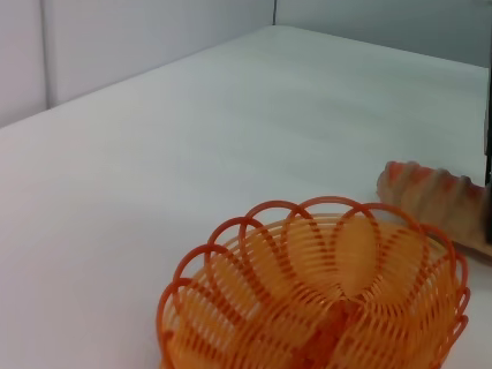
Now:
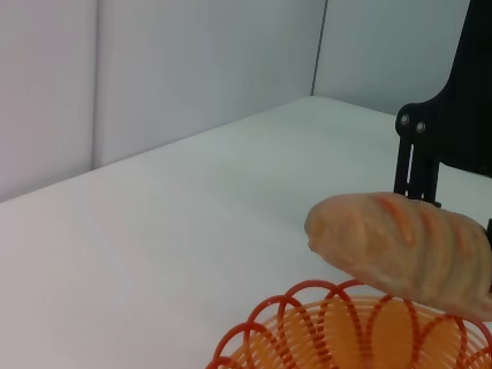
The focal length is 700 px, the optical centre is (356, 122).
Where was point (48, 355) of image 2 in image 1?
[12, 290]
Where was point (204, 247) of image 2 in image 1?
[167, 178]
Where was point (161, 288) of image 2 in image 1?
[125, 220]
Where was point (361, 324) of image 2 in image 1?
[324, 241]
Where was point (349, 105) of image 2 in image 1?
[313, 33]
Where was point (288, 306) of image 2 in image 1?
[249, 227]
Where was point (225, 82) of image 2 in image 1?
[181, 14]
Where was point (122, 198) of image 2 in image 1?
[81, 135]
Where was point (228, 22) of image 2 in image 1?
out of view
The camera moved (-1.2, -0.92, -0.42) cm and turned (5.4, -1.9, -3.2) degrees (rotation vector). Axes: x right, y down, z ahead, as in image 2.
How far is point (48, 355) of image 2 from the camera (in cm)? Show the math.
In image 1: (12, 290)
Lens distortion: small
With the camera's turn undone = (12, 290) rotated by (-5.4, 1.9, 3.2) degrees = (21, 339)
Parallax in x = 21 − 48 = -27 px
Pixels from centre = 21 − 356 = -335 px
Depth = (focal length × move right − pixels from centre × move ahead) / parallax = (700 × (-1.2) − (-335) × (-0.42)) / (-27) = (-840 − 140.7) / (-27) = -980.7 / (-27) = 36.3 cm
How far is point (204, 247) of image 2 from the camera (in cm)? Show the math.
In image 1: (167, 178)
Lens distortion: small
With the camera's turn undone = (167, 178) rotated by (-5.4, 1.9, 3.2) degrees = (185, 234)
Parallax in x = 185 − 204 = -19 px
Pixels from centre = 185 − 356 = -171 px
Depth = (focal length × move right − pixels from centre × move ahead) / parallax = (700 × (-1.2) − (-171) × (-0.42)) / (-19) = (-840 − 71.82) / (-19) = -911.82 / (-19) = 48.0 cm
